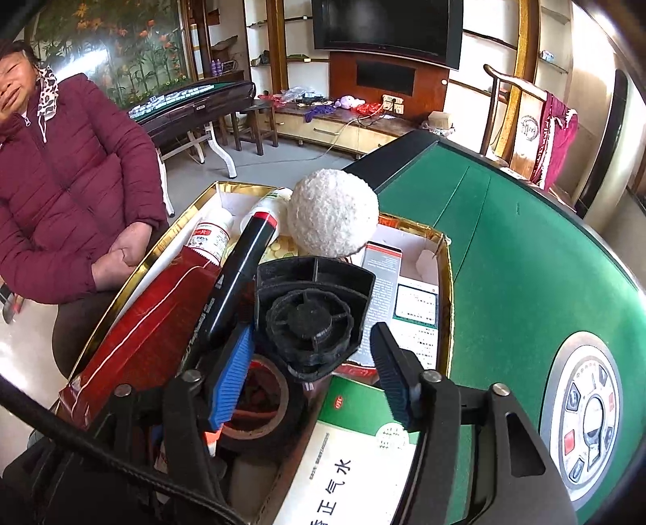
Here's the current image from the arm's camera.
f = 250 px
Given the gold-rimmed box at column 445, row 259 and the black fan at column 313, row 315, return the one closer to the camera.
the black fan

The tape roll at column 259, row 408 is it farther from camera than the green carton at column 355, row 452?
yes

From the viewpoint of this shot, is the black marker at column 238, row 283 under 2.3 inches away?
no

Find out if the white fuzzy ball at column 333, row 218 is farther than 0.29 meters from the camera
no

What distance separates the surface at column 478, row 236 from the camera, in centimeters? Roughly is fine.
24 centimeters

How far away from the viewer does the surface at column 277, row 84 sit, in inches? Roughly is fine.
77 inches

